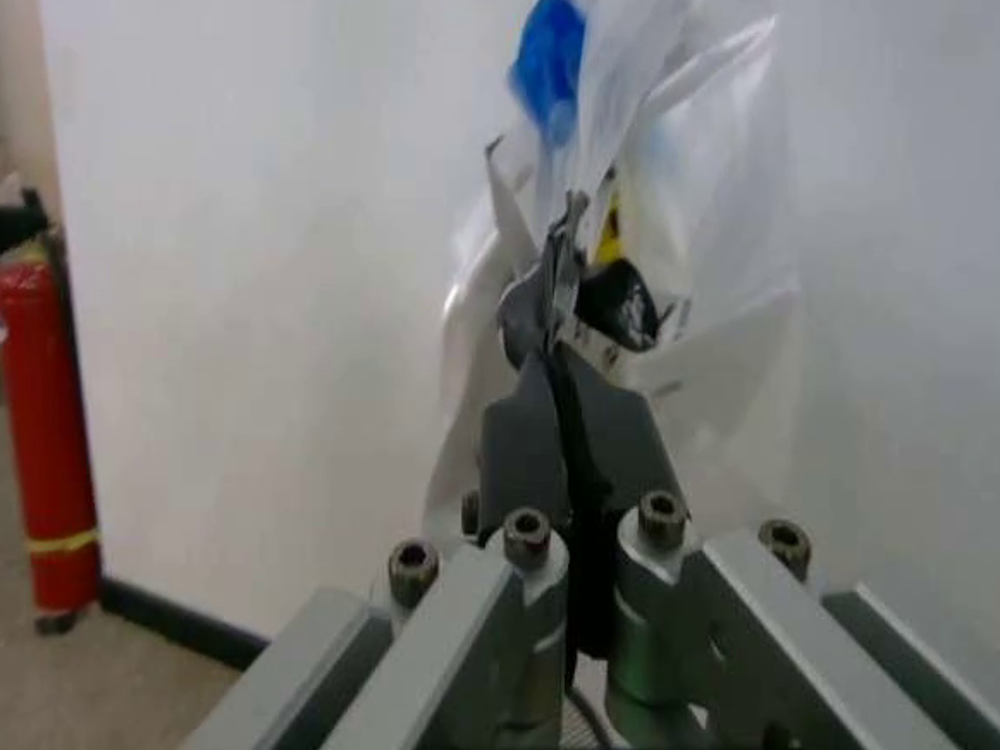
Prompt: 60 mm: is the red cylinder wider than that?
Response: yes

